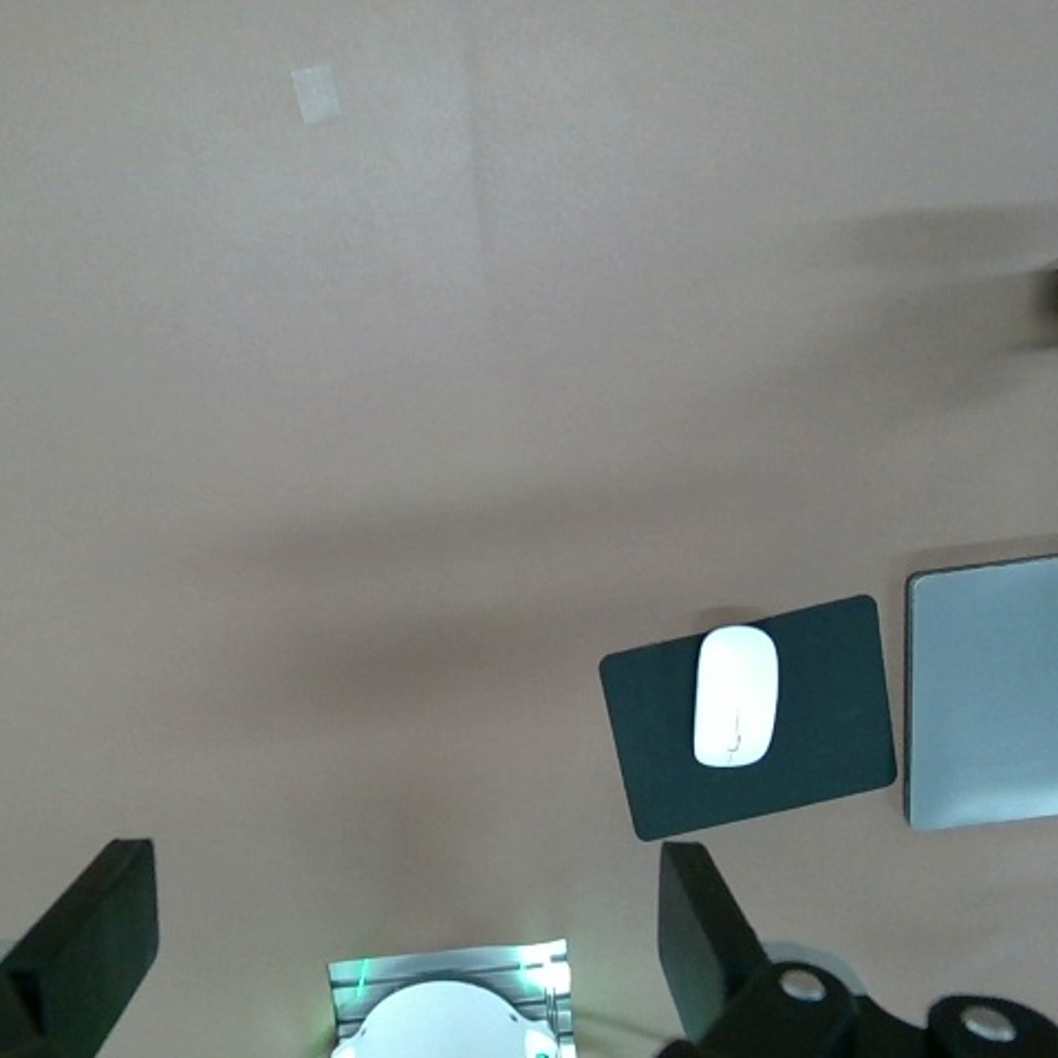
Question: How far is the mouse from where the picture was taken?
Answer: 61.1 centimetres.

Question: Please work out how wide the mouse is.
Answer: 5.9 centimetres.

